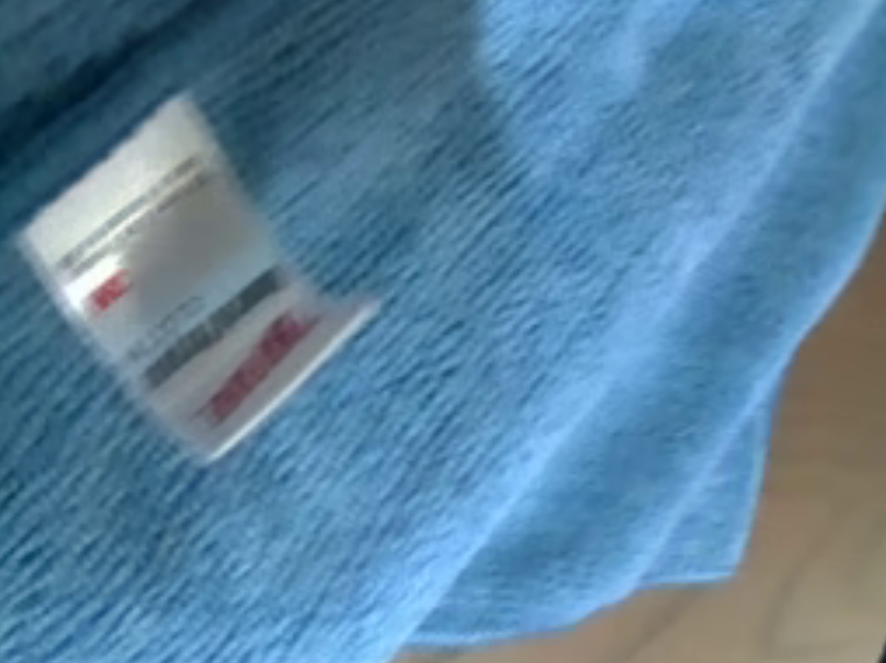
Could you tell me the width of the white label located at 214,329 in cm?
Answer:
2.1 centimetres.
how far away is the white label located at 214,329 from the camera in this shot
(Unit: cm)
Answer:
11.2 centimetres.
